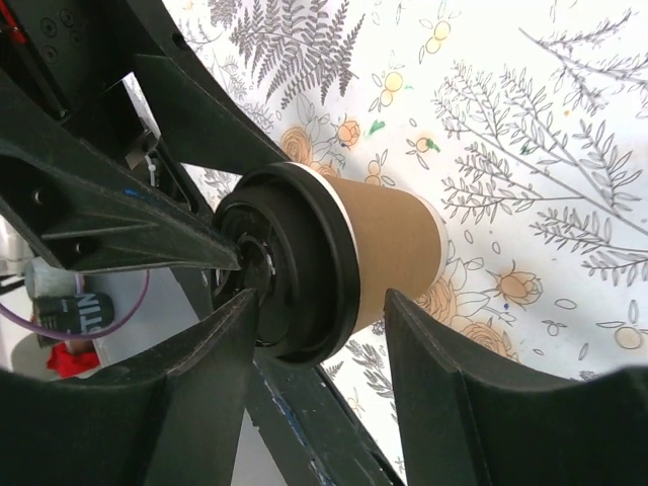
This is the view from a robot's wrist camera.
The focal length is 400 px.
Compute the depth of the point at (x=379, y=376) in camera coordinates.
(a) 15.5 centimetres
(b) 26.4 centimetres
(c) 5.3 centimetres
(d) 9.1 centimetres
Answer:
(b) 26.4 centimetres
What's the difference between how far the point at (x=289, y=227) is and how far the point at (x=165, y=405) is from the camera?
(a) 30.3 centimetres
(b) 15.6 centimetres
(c) 8.0 centimetres
Answer:
(c) 8.0 centimetres
Which object has the greater depth, the point at (x=231, y=28) or the point at (x=166, y=18)?
(a) the point at (x=166, y=18)
(b) the point at (x=231, y=28)
Answer:
(b) the point at (x=231, y=28)
How far from the camera would you say the point at (x=58, y=77) is?
(a) 4.9 centimetres
(b) 28.6 centimetres
(c) 15.9 centimetres
(d) 8.9 centimetres
Answer:
(c) 15.9 centimetres
Distance of the point at (x=140, y=128) from the lens?
(a) 95.8 centimetres
(b) 21.5 centimetres
(c) 45.4 centimetres
Answer:
(b) 21.5 centimetres
Could you work out the distance between the point at (x=379, y=376) and the point at (x=165, y=405)?
(a) 5.1 centimetres
(b) 10.5 centimetres
(c) 2.5 centimetres
(d) 21.8 centimetres
Answer:
(d) 21.8 centimetres
